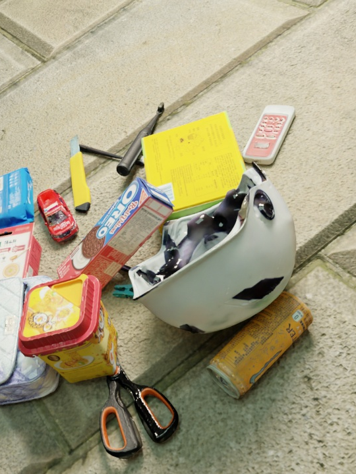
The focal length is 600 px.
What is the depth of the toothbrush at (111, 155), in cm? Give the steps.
Edge pixels: (80, 150), (141, 157)
Actual size across the view ≈ 11.9 cm
Size in pixels = √((141 - 80)² + (157 - 150)²) = 61 px
Depth = focal length · actual size / size in pixels = 600 · 11.9 / 61 = 117.0 cm
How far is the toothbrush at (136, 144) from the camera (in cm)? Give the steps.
Edge pixels: (164, 105), (118, 173)
Actual size across the view ≈ 15.5 cm
Size in pixels = √((164 - 118)² + (173 - 105)²) = 82 px
Depth = focal length · actual size / size in pixels = 600 · 15.5 / 82 = 113.4 cm
